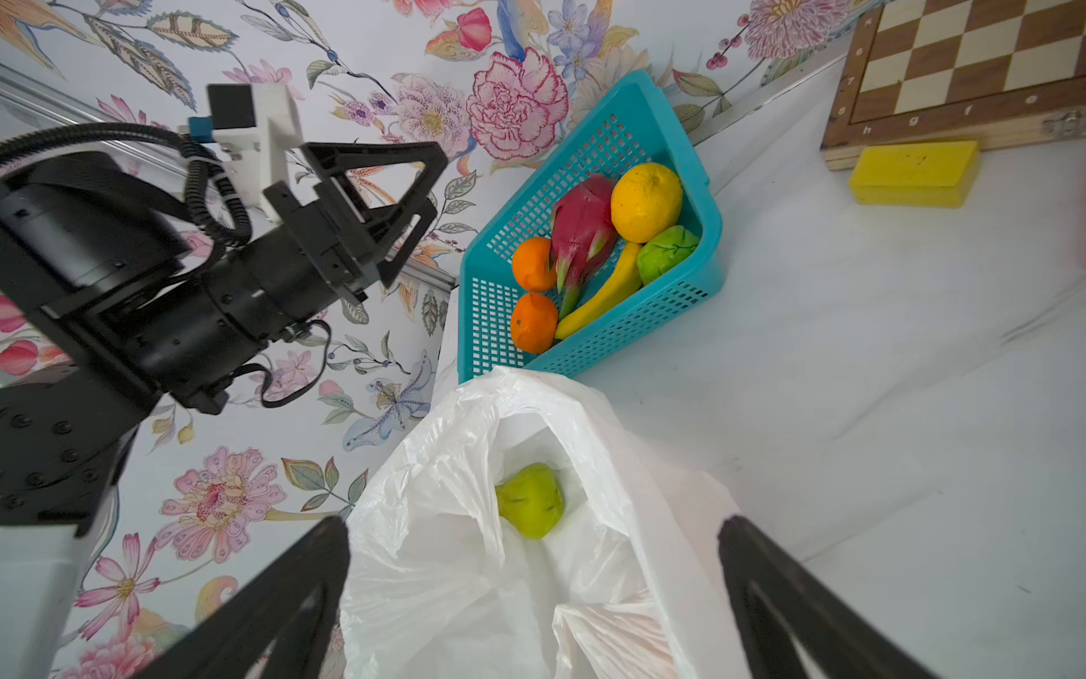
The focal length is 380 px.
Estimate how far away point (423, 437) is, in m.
0.302
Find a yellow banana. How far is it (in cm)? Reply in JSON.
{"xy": [624, 281], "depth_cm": 43.3}
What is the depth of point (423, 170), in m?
0.238
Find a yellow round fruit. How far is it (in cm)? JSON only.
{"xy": [646, 196], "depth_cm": 39.1}
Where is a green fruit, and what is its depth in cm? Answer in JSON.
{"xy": [529, 496], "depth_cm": 41.4}
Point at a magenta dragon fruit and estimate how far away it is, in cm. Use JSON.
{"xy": [582, 232], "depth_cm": 45.5}
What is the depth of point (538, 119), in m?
0.512
